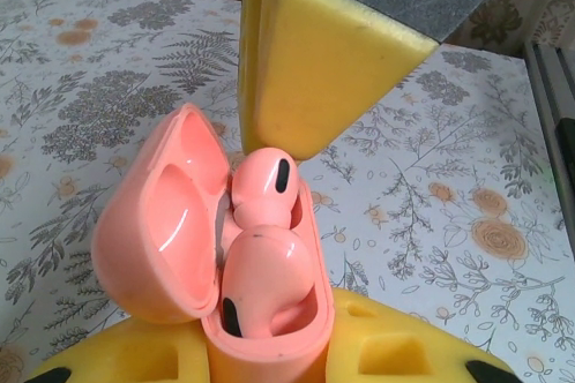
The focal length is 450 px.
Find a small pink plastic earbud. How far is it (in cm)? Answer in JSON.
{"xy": [269, 269], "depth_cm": 6.8}
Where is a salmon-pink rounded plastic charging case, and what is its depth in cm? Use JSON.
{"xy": [154, 249], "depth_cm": 5.8}
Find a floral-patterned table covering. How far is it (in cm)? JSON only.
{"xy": [25, 102], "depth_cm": 43.0}
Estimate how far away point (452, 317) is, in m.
0.279
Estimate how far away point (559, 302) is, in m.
0.292
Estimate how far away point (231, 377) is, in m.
0.066
